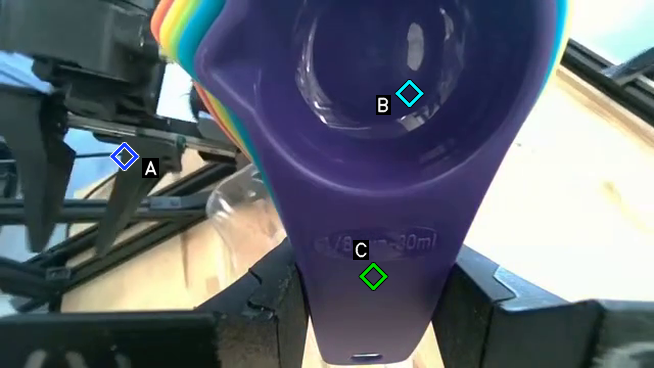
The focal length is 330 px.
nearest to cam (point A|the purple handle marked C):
the purple handle marked C
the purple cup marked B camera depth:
6.6 centimeters
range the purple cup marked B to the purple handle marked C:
4.3 centimeters
